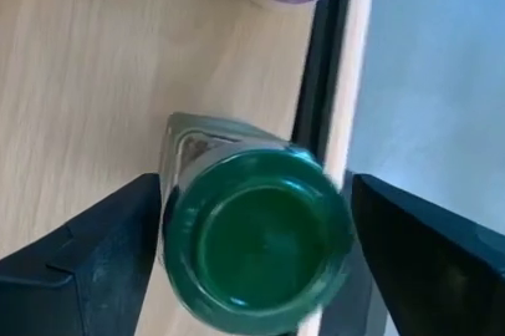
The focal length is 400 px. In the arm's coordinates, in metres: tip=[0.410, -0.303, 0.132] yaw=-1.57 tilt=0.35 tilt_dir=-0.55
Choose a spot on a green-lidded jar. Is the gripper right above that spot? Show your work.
Green-lidded jar: at (253, 240)
Spot straight below the gripper: (257, 190)
Gap right in the image ≈ -0.007 m
Gap up in the image ≈ -0.006 m
Image right, in the arm's axes = (cos(yaw), sin(yaw)) = (cos(-1.57), sin(-1.57)) = (0.001, -1.000)
Image up, in the arm's axes = (-sin(yaw), cos(yaw)) = (1.000, 0.001)
Move = gap right × image right + gap up × image up = -0.007 × (0.001, -1.000) + (-0.006) × (1.000, 0.001) = (-0.006, 0.007) m
Target = tip + move = (0.410, -0.303) + (-0.006, 0.007) = (0.404, -0.296) m
Distance to move = √((-0.006)² + 0.007²) = 0.009 m
Lined up (within 0.02 m)? 0.009 < 0.02, so yes
